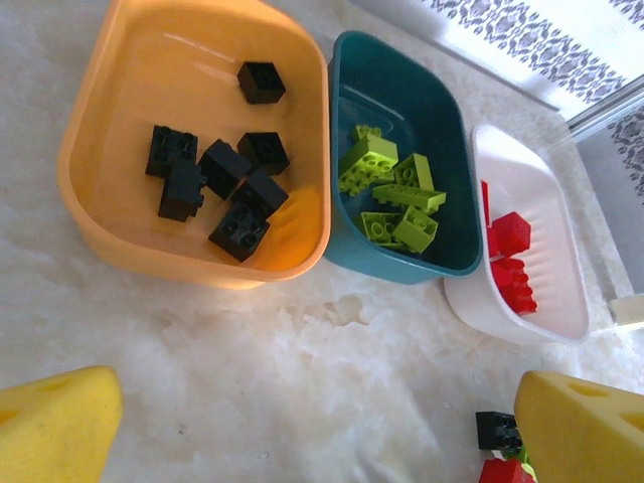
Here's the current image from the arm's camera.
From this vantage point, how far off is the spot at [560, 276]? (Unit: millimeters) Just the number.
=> 449
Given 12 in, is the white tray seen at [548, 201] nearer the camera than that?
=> no
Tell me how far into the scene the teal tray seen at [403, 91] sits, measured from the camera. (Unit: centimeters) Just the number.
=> 44.4
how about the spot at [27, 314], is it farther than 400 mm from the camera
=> no
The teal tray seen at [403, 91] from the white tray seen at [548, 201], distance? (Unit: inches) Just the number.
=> 9.3
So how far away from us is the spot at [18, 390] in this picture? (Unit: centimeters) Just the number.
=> 7.7
